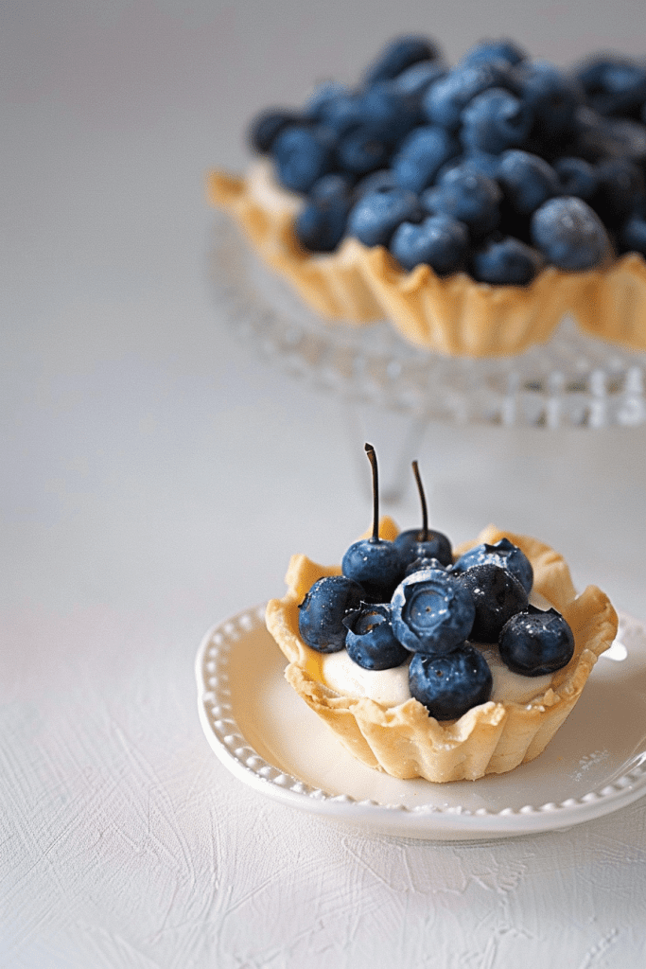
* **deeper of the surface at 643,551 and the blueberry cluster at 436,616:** The surface at 643,551.
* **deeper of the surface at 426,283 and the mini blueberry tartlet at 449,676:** The surface at 426,283.
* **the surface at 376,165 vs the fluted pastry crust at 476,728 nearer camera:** The fluted pastry crust at 476,728.
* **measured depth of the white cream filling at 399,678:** 33 cm.
